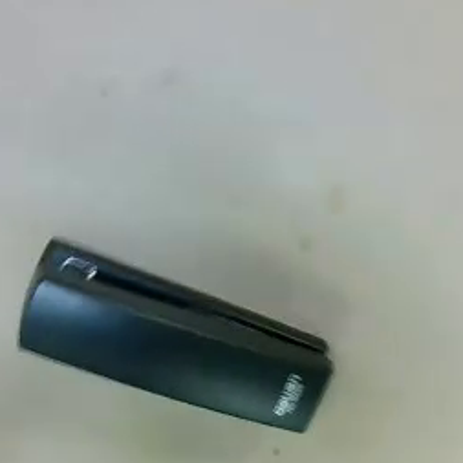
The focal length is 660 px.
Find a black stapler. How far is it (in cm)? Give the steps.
Location: (101, 315)
Edge pixels: (28, 289), (320, 396)
Size in the image = sqrt((320 - 28)^2 + (396 - 289)^2) = 311 px
Physical size ≈ 11.0 cm
Depth = focal length * physical size / size in the image = 660 * 11.0 / 311 = 23.3 cm
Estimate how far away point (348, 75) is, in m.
0.235
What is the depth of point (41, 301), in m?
0.216
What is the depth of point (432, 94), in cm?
23.3
